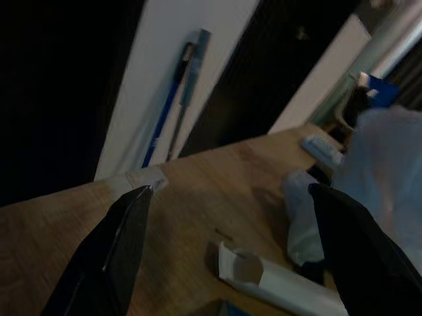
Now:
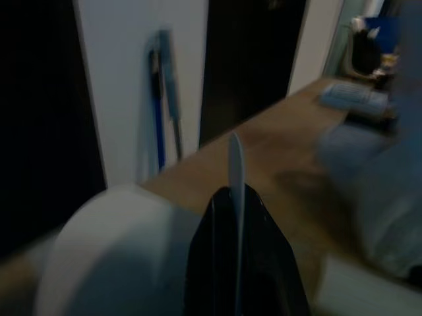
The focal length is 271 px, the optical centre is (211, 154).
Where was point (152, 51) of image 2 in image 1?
[190, 42]
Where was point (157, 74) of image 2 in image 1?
[186, 62]
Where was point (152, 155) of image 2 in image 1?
[152, 124]
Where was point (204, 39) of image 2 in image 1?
[234, 48]
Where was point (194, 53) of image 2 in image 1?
[221, 56]
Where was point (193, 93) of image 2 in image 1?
[206, 87]
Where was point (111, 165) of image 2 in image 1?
[118, 121]
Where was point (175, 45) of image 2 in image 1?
[210, 44]
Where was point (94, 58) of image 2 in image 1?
[146, 35]
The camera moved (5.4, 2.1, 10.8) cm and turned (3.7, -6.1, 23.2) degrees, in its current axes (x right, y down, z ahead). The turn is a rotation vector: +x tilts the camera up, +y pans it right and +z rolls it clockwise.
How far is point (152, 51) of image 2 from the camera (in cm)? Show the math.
Match in image 1: (190, 42)
Lens distortion: small
Corrected for the turn = (190, 42) rotated by (-3.7, 6.1, -23.2) degrees = (181, 74)
Shift in x = 181 - 152 = 29 px
Pixels from centre = 181 - 211 = -30 px
Depth = (focal length * move right - pixels from centre * move ahead) / shift = (271 * 5.4 - (-30) * 10.8) / 29 = (1463.4 - (-324)) / 29 = 1787.4 / 29 = 61.6 cm
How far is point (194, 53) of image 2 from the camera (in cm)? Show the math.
Match in image 1: (221, 56)
Lens distortion: small
Corrected for the turn = (221, 56) rotated by (-3.7, 6.1, -23.2) degrees = (213, 73)
Shift in y = 73 - 53 = 20 px
Pixels from centre = 73 - 154 = -81 px
Depth = (focal length * move down - pixels from centre * move ahead) / shift = (271 * 2.1 - (-81) * 10.8) / 20 = (569.1 - (-874.8)) / 20 = 1443.9 / 20 = 72.2 cm
